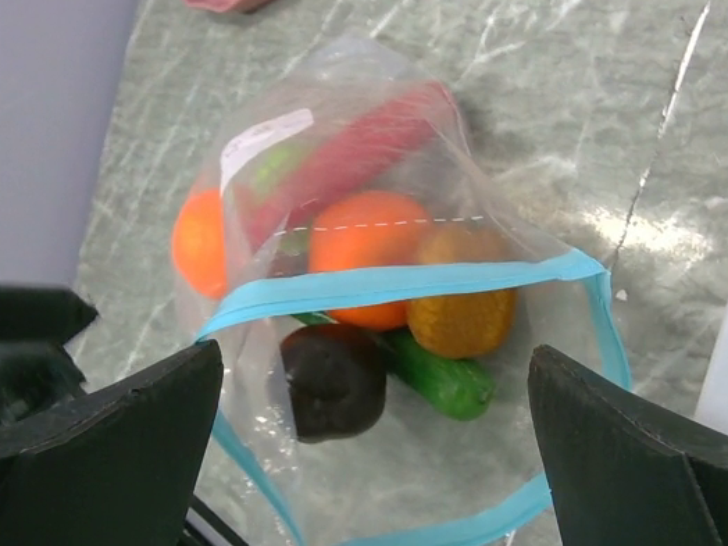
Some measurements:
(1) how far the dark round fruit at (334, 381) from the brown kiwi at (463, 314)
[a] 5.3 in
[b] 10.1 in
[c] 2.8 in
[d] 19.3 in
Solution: c
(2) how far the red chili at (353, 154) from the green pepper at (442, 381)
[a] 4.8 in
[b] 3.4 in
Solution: a
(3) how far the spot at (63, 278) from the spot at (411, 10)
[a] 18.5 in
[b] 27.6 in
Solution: a
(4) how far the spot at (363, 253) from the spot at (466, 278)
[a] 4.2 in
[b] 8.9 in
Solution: a
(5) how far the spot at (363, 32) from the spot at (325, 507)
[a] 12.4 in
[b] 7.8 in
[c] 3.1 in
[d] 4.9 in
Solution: a
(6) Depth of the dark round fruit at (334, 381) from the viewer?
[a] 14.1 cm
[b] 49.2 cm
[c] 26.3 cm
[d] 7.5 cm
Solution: c
